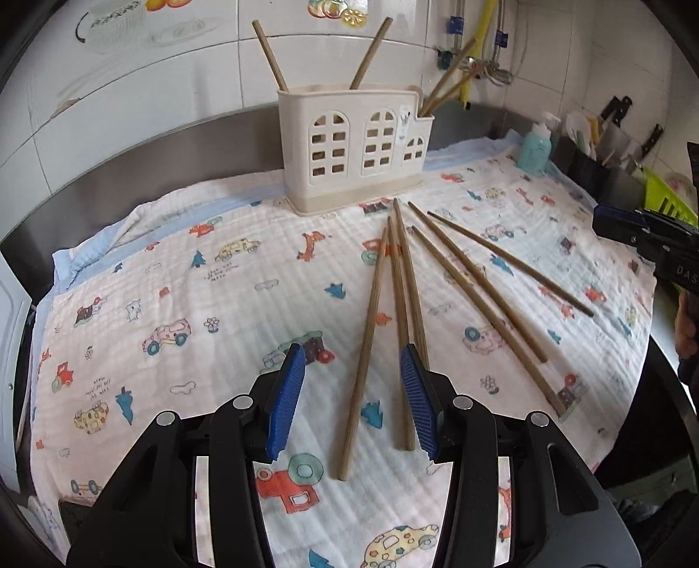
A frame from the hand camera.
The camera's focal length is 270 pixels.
Which has the lower depth value, the surface at [461, 159] or the surface at [448, 185]? -> surface at [448, 185]
Along the viewing direction, how far away is the surface at [380, 246] in cm? No need to be exact. Number only. -> 26
Let me know whether the surface at [430, 258] is farther from the camera than 50 cm. Answer yes or no. -> no
Compare the depth of the surface at [179, 181] and the surface at [347, 483]. Which is farther? -> surface at [179, 181]
What's the distance to the surface at [397, 122] from the camera position in cm? No need to be exact. Number only. -> 26
